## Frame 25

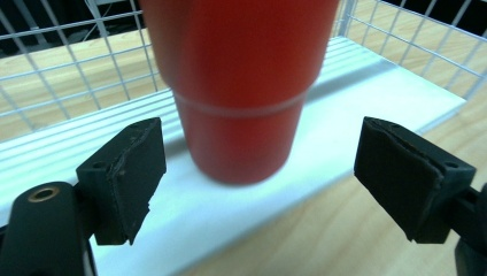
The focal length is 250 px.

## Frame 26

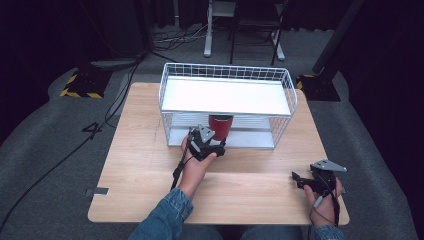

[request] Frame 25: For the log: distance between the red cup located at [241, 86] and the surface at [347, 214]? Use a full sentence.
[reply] The real-world distance between the red cup located at [241, 86] and the surface at [347, 214] is approximately 4.8 inches.
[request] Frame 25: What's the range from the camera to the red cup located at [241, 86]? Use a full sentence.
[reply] Seen from the camera, the red cup located at [241, 86] lies at a depth of 3.7 inches.
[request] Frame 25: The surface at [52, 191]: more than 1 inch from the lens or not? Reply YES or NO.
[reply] YES
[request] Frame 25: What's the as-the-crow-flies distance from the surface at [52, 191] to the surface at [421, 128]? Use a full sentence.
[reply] Measured point to point, the surface at [52, 191] and the surface at [421, 128] are 9.7 inches apart.
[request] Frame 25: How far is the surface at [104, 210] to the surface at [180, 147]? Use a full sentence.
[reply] Between the surface at [104, 210] and the surface at [180, 147], the distance is 4.5 inches.
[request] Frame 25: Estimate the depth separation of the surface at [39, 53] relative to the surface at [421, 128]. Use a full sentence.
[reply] The difference in camera distance, the surface at [39, 53] minus the surface at [421, 128], is 4.1 inches.
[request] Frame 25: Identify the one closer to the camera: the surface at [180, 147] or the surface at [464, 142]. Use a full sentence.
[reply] Between the surface at [180, 147] and the surface at [464, 142], the one that comes first in depth is the surface at [180, 147].
